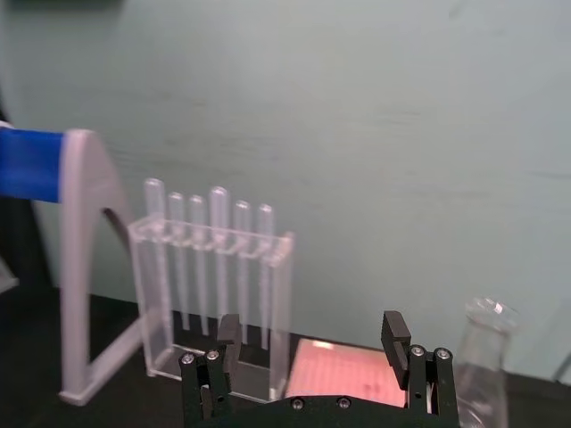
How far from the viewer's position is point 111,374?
1.306ft

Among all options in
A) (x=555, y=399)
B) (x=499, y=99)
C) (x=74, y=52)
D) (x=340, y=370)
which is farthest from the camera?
(x=74, y=52)

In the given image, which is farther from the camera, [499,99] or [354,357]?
[499,99]

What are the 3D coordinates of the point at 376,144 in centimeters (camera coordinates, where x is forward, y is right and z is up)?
(63.9, 16.8, 12.8)

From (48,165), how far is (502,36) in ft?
2.126

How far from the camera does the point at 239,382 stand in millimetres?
394

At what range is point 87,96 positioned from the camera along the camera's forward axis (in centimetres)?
74.1

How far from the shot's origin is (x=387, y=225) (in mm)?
685

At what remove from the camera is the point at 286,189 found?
2.326 feet

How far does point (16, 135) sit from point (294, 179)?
454mm

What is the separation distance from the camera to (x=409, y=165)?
25.14 inches

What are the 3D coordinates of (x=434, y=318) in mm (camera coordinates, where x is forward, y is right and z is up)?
(731, 313, -218)

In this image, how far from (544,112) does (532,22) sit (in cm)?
13.8

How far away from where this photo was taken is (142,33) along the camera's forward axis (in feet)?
2.196

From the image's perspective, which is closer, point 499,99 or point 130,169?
point 499,99

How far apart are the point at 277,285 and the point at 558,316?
655 millimetres

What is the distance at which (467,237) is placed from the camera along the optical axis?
65.8cm

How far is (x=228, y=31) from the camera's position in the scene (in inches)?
24.95

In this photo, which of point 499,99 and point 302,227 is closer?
point 499,99

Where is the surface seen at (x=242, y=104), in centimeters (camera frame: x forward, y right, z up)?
(67.3, -8.1, 21.1)

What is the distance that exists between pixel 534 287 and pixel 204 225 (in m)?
0.654

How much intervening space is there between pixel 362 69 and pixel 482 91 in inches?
7.82

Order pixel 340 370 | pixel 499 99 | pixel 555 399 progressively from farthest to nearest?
pixel 499 99, pixel 555 399, pixel 340 370
